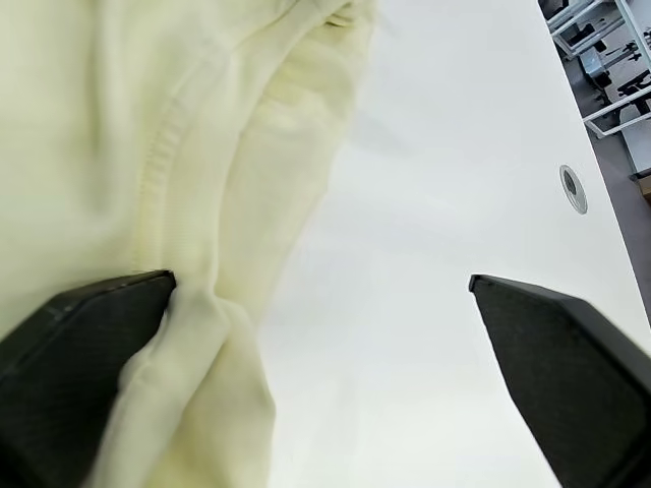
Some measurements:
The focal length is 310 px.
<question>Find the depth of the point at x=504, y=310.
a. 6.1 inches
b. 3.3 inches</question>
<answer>b</answer>
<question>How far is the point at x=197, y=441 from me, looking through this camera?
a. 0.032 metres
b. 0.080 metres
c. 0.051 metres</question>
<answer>b</answer>
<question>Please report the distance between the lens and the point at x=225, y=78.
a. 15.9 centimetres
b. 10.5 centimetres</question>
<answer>b</answer>
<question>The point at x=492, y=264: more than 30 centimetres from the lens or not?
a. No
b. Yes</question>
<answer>a</answer>
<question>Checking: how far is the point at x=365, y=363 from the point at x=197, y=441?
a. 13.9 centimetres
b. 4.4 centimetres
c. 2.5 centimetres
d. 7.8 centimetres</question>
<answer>d</answer>
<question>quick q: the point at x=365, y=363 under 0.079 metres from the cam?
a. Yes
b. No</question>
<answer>b</answer>
